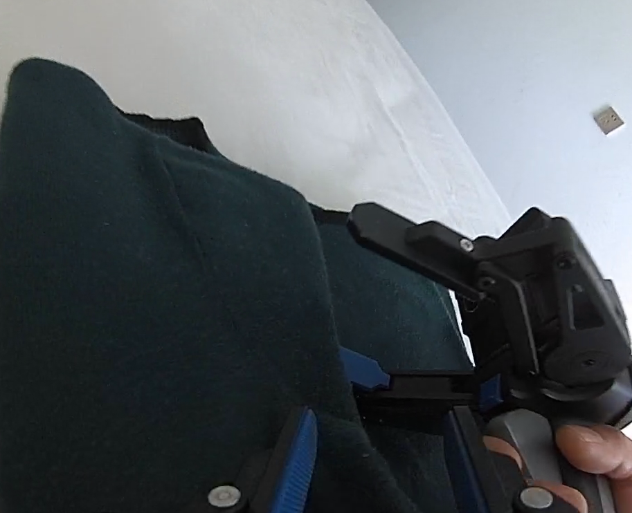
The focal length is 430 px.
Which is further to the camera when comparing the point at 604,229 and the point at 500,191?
the point at 500,191

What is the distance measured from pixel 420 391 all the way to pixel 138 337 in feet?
0.429

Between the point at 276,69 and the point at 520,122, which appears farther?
the point at 520,122

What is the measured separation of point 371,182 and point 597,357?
29.8 centimetres

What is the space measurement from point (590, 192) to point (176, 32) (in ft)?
4.297

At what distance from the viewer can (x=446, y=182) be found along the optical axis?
0.561m

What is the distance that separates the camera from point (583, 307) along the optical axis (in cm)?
12.5

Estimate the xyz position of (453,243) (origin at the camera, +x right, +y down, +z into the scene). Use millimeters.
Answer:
(46, -5, 137)

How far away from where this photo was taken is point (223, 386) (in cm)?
12.5

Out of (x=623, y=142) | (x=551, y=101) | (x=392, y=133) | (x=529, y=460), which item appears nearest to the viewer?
(x=529, y=460)

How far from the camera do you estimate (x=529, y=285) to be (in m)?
0.134

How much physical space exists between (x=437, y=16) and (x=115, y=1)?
1865 millimetres

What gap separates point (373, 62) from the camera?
680mm

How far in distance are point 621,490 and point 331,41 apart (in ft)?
2.136

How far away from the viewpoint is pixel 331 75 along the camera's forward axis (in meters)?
0.506

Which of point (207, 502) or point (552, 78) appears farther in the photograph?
point (552, 78)

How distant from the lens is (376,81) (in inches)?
24.52

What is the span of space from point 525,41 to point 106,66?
1.661m

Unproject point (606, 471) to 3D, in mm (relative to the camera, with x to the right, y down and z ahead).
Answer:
(116, 86, 124)

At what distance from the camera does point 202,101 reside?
0.296m

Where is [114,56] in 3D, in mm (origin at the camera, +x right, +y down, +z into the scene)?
(-147, -145, 254)

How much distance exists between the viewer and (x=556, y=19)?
4.257 feet

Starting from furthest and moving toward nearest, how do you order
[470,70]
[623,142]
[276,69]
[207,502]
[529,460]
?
[470,70], [623,142], [276,69], [529,460], [207,502]
